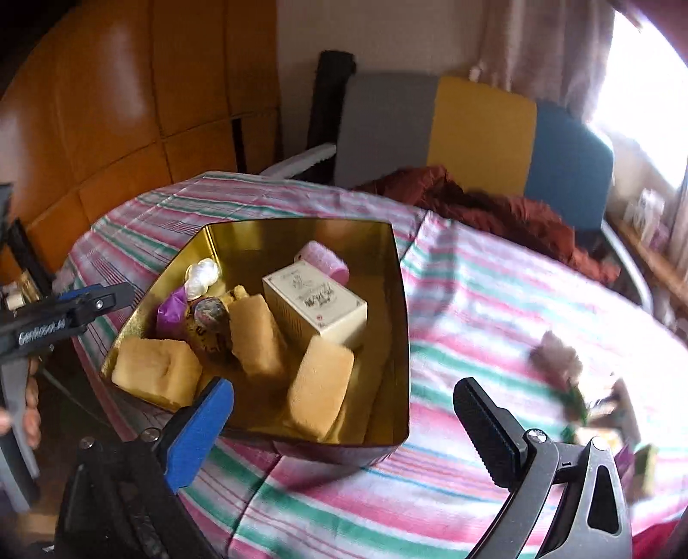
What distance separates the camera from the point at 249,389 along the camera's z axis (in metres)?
0.227

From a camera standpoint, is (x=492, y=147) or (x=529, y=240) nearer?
(x=529, y=240)

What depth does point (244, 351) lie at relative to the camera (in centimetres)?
18.1

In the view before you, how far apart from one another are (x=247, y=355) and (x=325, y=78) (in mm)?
1265

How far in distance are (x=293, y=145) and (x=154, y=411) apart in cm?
156.1

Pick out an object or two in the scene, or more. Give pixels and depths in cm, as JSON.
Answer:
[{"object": "table", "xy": [495, 301], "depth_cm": 31.1}]

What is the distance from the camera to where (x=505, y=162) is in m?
0.717

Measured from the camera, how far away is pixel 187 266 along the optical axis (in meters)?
0.322

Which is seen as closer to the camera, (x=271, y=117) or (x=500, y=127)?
(x=500, y=127)

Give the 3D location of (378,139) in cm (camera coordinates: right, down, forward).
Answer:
(14.1, -63.3, 89.3)

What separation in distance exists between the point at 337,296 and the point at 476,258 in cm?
26.6

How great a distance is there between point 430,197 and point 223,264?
0.484m

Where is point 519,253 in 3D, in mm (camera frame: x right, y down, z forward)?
(324, -87, 402)

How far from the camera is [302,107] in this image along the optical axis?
117.5 cm

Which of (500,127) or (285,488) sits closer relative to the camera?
(285,488)

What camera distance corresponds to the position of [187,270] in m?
0.306

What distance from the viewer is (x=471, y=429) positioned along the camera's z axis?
86 millimetres

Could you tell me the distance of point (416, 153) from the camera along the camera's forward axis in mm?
855
